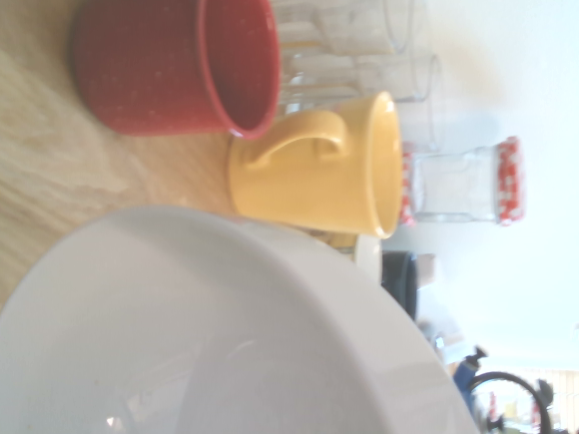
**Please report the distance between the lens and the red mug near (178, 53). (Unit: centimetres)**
Approximately 27.0 centimeters.

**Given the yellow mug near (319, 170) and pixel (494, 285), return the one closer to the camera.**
It's the yellow mug near (319, 170).

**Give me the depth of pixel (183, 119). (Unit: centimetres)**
Roughly 29.2 centimeters.

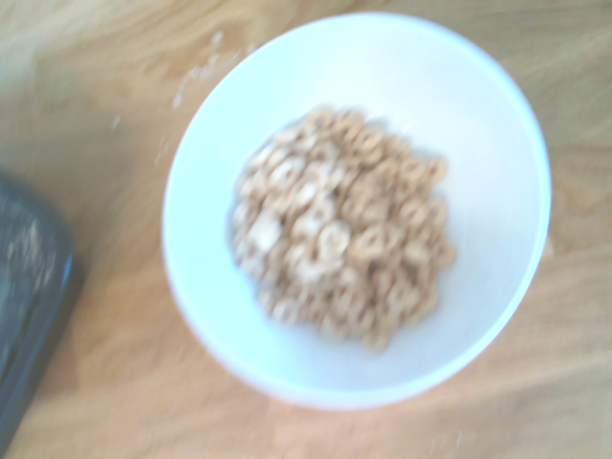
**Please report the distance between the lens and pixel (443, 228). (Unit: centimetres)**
Approximately 27.5 centimeters.

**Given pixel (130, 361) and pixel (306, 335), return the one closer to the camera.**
It's pixel (306, 335).

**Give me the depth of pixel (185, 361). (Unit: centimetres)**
Roughly 30.0 centimeters.

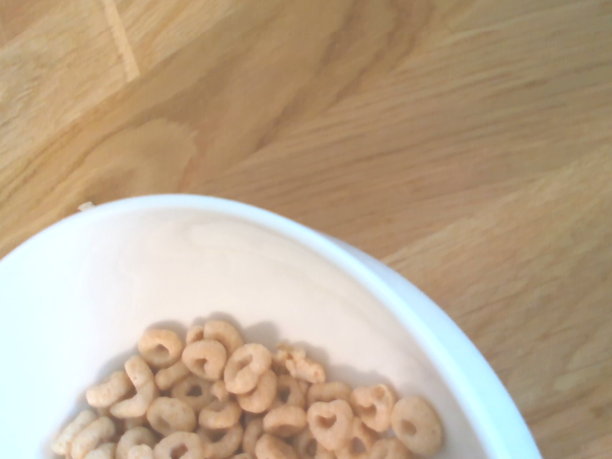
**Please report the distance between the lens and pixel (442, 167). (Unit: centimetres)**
Approximately 17.7 centimeters.

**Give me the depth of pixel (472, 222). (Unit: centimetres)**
Roughly 17.1 centimeters.

